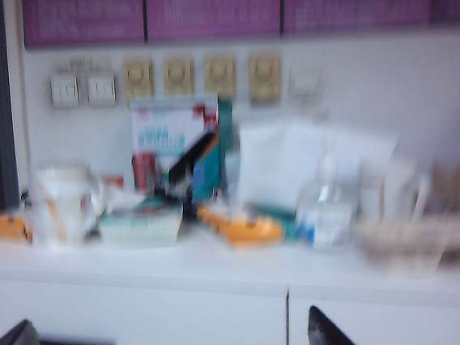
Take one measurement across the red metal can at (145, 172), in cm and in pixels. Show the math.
Actual span ≈ 5.6 cm
Edge pixels: (134, 174), (157, 171)
Apparent span = √((157 - 134)² + (174 - 171)²) = 23 px
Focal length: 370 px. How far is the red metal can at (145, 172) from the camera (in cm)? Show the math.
Depth = focal length × actual span / apparent span = 370 × 5.6 / 23 = 90.1 cm
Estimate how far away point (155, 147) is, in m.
0.957
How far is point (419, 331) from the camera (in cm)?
42.2
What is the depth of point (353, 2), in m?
0.981
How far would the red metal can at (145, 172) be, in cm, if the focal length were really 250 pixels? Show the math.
Depth = focal length × actual span / apparent span = 250 × 5.6 / 23 = 60.9 cm
